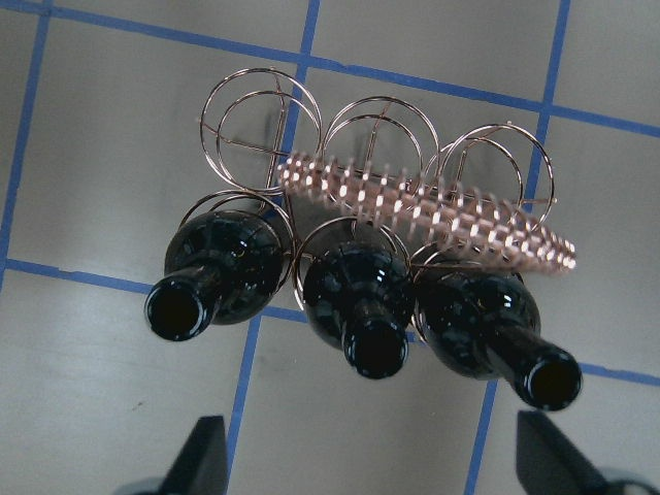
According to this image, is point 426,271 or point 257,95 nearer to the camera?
point 426,271

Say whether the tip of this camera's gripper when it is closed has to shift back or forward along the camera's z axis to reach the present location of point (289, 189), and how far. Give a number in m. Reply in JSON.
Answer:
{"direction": "back", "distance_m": 0.020}

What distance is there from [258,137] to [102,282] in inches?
7.83

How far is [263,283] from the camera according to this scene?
0.929ft

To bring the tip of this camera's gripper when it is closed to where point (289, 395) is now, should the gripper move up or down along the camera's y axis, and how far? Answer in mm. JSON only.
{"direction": "down", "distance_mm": 84}

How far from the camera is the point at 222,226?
0.287 m

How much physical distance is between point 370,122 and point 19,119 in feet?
1.065

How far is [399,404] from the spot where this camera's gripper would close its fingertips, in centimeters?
32.0

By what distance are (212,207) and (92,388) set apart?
0.680ft

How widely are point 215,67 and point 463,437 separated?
1.387 feet

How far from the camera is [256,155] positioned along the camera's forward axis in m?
0.446

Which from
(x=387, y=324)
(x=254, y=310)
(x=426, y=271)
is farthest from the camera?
(x=426, y=271)

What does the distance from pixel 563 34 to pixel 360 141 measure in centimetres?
21.7

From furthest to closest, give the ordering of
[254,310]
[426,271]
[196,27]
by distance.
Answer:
[196,27] > [426,271] > [254,310]

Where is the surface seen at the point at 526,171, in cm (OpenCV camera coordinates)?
(18.3, -7.2, 45.2)

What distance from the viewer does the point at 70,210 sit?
445mm

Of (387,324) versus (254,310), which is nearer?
(387,324)

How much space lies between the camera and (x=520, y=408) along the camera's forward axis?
1.524ft

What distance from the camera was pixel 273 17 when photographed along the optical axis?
1.451ft

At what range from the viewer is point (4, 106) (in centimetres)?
43.9

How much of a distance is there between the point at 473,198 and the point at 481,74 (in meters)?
0.355

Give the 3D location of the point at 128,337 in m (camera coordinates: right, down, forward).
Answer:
(-0.192, 0.085, 0.452)

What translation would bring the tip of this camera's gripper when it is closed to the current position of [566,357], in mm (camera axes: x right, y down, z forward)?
(88, -11, 43)

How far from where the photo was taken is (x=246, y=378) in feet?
1.498

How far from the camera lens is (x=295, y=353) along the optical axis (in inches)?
17.97

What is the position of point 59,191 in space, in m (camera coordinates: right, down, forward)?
(-0.253, -0.052, 0.444)
